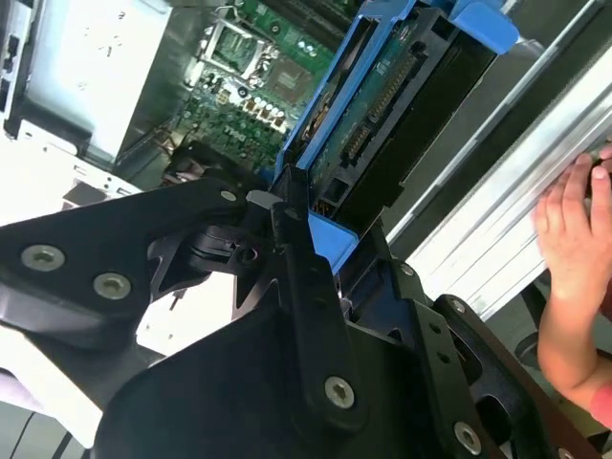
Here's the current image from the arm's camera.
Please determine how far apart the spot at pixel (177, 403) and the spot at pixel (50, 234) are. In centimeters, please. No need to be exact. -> 4 centimeters
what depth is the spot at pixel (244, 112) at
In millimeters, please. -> 433 millimeters
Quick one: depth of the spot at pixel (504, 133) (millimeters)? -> 278 millimeters
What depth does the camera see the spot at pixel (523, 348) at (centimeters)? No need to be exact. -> 75 centimeters
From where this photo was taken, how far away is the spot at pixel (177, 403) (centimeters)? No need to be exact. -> 6 centimeters
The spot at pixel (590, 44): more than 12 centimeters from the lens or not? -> Yes
